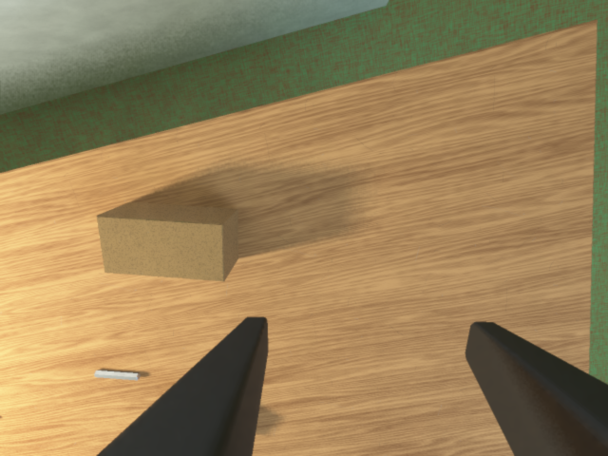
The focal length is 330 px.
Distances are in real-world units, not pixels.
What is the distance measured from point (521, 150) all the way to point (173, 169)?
0.334m

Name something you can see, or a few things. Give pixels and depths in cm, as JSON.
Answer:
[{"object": "box", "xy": [169, 240], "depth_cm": 29.4}]

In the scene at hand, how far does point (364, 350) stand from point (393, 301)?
0.231ft

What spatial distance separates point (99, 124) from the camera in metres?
1.120

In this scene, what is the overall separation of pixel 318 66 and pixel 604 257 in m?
1.193

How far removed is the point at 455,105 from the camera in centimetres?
29.8

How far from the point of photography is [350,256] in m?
0.348

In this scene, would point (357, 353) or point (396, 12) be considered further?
point (396, 12)

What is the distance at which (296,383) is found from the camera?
40.3 cm

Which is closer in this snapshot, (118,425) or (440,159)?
(440,159)

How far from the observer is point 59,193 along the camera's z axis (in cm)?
34.4

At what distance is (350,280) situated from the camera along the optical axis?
0.356 meters

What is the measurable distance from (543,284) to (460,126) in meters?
0.191

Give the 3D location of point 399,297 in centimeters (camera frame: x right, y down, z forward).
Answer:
(10.4, 7.6, 35.9)

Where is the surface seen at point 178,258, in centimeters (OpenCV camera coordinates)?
(-11.4, 2.8, 29.9)

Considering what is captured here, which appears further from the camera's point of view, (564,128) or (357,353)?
(357,353)

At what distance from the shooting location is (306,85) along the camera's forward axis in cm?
104.7

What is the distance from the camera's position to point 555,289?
34.6 cm
